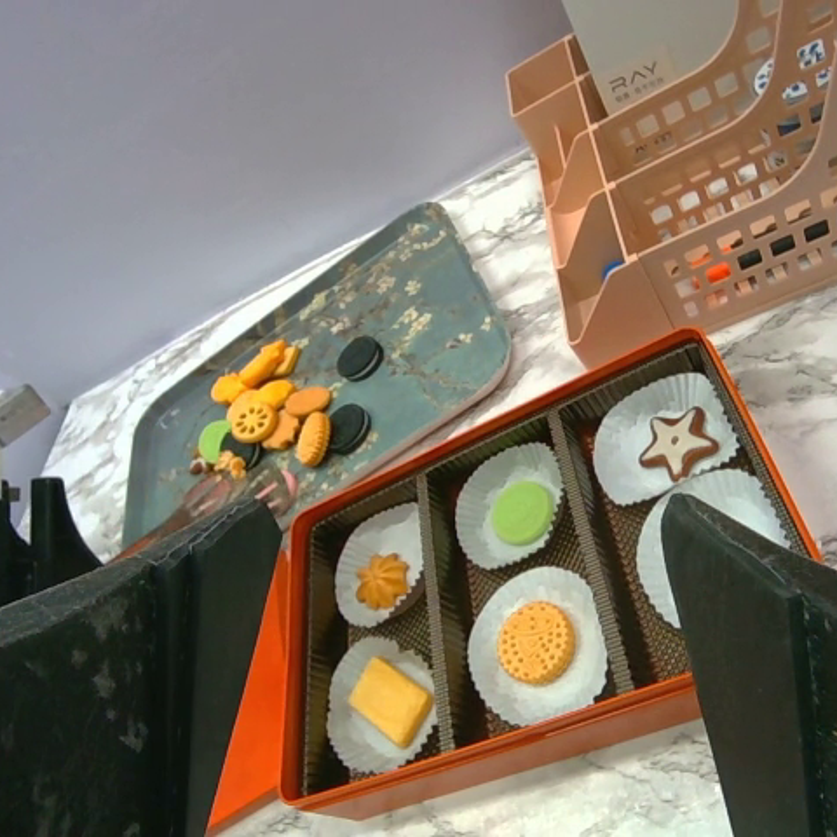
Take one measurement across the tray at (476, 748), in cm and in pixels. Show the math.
Real size ≈ 21.1 cm
Edges: (439, 447), (587, 749)
Apparent size = √((587 − 439)² + (749 − 447)²) = 336 px
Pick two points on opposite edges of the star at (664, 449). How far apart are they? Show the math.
Real size ≈ 4.3 cm
Edges: (640, 461), (703, 432)
Apparent size = √((703 − 640)² + (461 − 432)²) = 69 px
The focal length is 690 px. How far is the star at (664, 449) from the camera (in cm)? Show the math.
Depth = focal length × real size / apparent size = 690 × 4.3 / 69 = 43.0 cm
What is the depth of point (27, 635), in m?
0.075
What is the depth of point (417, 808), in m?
0.402
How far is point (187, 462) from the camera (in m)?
0.726
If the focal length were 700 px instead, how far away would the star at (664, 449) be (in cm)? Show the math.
Depth = focal length × real size / apparent size = 700 × 4.3 / 69 = 43.6 cm
